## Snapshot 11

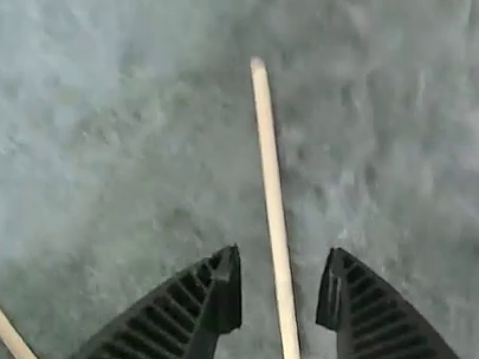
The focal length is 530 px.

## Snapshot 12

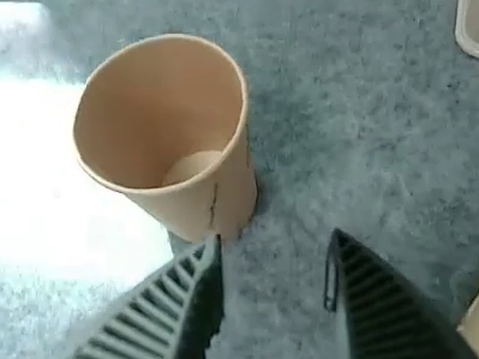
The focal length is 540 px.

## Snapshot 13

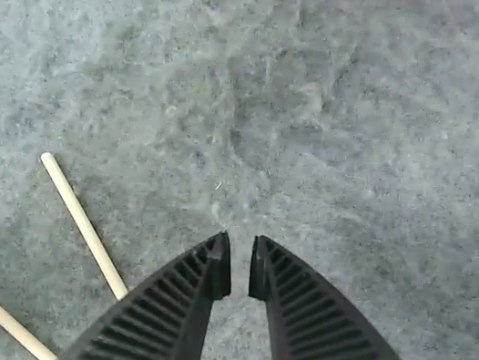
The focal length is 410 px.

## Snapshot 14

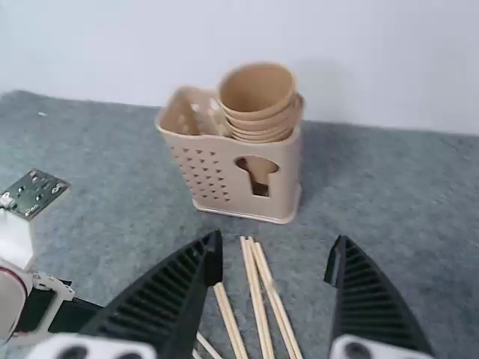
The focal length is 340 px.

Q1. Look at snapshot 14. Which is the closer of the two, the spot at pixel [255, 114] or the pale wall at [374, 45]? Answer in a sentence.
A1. Out of the spot at pixel [255, 114] and the pale wall at [374, 45], closest to the camera is the spot at pixel [255, 114].

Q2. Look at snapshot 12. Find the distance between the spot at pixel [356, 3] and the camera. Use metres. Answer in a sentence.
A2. The range from the camera to the spot at pixel [356, 3] is 0.306 m.

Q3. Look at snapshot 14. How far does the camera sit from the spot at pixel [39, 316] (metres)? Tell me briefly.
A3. The spot at pixel [39, 316] sits 0.244 m from the camera.

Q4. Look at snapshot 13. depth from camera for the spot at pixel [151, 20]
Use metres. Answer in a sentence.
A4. The distance between the lens and the spot at pixel [151, 20] is 0.220 m.

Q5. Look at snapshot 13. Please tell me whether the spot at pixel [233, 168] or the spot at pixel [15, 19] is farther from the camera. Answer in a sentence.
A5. Of the spot at pixel [233, 168] and the spot at pixel [15, 19], the one farther from the camera is the spot at pixel [15, 19].

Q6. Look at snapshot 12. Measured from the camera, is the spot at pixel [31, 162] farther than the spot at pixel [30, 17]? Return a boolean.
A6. False

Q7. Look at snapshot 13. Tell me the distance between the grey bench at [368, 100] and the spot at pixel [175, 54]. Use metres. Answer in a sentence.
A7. The grey bench at [368, 100] and the spot at pixel [175, 54] sit about 0.101 m from each other.

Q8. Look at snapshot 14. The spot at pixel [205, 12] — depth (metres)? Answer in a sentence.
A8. The spot at pixel [205, 12] appears at a camera distance of 0.439 m.

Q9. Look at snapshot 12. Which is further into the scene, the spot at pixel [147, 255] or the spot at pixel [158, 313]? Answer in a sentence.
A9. Comparing the spot at pixel [147, 255] with the spot at pixel [158, 313], the object at greater depth is the spot at pixel [147, 255].

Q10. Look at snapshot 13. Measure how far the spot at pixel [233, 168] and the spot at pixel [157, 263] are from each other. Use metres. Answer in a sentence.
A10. The actual distance between the spot at pixel [233, 168] and the spot at pixel [157, 263] is close to 0.057 m.

